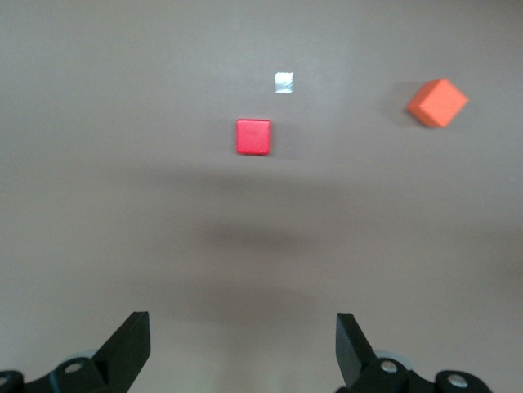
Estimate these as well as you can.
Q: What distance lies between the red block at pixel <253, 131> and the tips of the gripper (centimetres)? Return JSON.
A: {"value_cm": 34}
